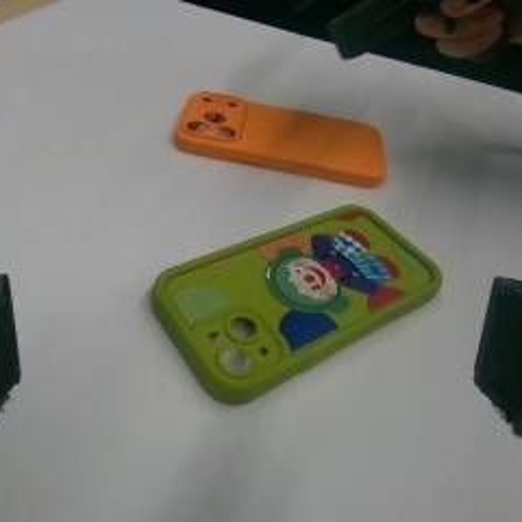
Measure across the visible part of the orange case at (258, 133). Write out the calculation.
True span ≈ 15.3 cm
Opposite edges: (178, 118), (386, 159)
Span in pixels = √((386 - 178)² + (159 - 118)²) = 212 px
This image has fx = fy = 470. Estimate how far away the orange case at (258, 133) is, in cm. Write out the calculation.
Depth = focal length × true span / span in pixels = 470 × 15.3 / 212 = 33.9 cm
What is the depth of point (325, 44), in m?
0.51
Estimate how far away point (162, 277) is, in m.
0.23
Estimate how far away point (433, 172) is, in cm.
35.5
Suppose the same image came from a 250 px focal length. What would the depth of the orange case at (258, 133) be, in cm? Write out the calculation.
Depth = focal length × true span / span in pixels = 250 × 15.3 / 212 = 18.0 cm
